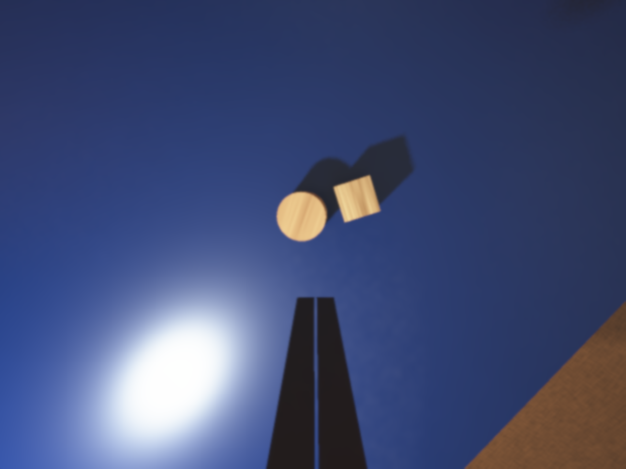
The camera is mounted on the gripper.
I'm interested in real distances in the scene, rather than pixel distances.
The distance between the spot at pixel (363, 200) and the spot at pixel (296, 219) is 1.8 in.
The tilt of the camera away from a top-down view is 10 deg.
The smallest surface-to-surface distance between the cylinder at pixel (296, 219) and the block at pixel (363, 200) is 0.4 in.
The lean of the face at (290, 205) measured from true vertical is 90 deg.
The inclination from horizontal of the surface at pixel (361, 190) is 0 deg.
